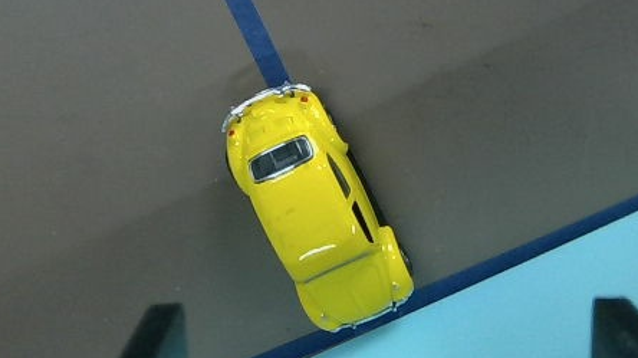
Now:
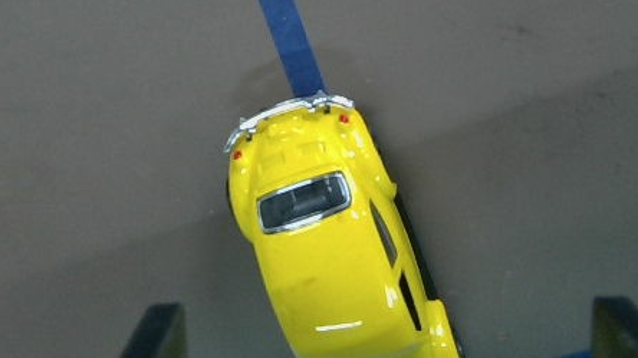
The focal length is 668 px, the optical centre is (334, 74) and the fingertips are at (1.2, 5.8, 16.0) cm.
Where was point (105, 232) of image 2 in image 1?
[139, 202]
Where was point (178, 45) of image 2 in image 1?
[181, 59]
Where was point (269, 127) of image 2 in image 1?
[252, 110]
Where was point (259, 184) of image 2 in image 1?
[248, 151]
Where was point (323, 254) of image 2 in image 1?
[297, 192]
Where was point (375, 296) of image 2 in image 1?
[336, 218]
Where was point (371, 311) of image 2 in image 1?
[334, 229]
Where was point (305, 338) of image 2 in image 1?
[290, 254]
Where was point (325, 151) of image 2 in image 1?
[293, 123]
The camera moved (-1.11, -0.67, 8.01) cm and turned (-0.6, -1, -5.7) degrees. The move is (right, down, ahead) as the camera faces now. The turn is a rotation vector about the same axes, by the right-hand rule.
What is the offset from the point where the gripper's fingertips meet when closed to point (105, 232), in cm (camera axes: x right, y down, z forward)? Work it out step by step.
Same point in image 1: (139, 202)
Lens distortion: small
Without the rotation = (139, 202) rotated by (0.6, 1, 5.7) degrees = (141, 175)
Parallax in y = 175 - 232 = -57 px
Pixels from centre = 175 - 74 = 101 px
Depth = (focal length × move down - pixels from centre × move ahead) / parallax = (668 × (-0.67) - 101 × 8.01) / (-57) = (-447.56 - 809.01) / (-57) = -1256.57 / (-57) = 22.0 cm
Right of the camera = (x - centre x) × depth / focal length = (105 - 334) × 22.0 / 668 = -7.5 cm
Down from the camera = (y - centre y) × depth / focal length = (232 - 74) × 22.0 / 668 = 5.2 cm
From the fingertips = (right, down, depth) - fingertips = (-7.5, 5.2, 22.0) - (1.2, 5.8, 16.0) = (-8.7, -0.6, 6.0) cm
Between the fingers? no
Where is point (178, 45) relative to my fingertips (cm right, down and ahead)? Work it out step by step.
Same point in image 1: (181, 59)
Lens distortion: small
Without the rotation = (181, 59) rotated by (0.6, 1, 5.7) degrees = (196, 38)
Parallax in x = 196 - 178 = 18 px
Pixels from centre = 196 - 334 = -138 px
Depth = (focal length × move right - pixels from centre × move ahead) / parallax = (668 × (-1.11) - (-138) × 8.01) / 18 = (-741.48 - (-1105.38)) / 18 = 363.9 / 18 = 20.2 cm
Right of the camera = (x - centre x) × depth / focal length = (178 - 334) × 20.2 / 668 = -4.7 cm
Down from the camera = (y - centre y) × depth / focal length = (45 - 74) × 20.2 / 668 = -0.9 cm
From the fingertips = (right, down, depth) - fingertips = (-4.7, -0.9, 20.2) - (1.2, 5.8, 16.0) = (-5.9, -6.7, 4.2) cm
Between the fingers? no
